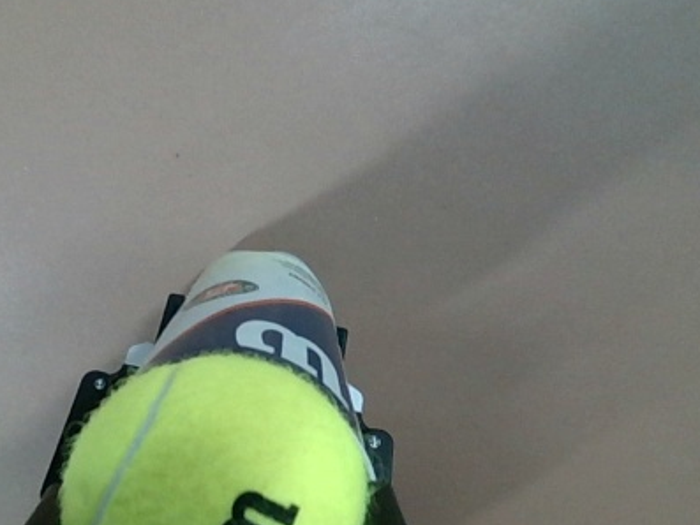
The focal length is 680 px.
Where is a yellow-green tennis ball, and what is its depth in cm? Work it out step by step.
Pixel: (215, 478)
Edges: (62, 517), (364, 517)
Size in pixels = 364 − 62 = 302 px
True size ≈ 5.6 cm
Distance from the camera = focal length × true size ÷ size in pixels = 680 × 5.6 ÷ 302 = 12.6 cm
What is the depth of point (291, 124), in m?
0.354
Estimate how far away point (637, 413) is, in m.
0.377
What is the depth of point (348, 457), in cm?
13.2
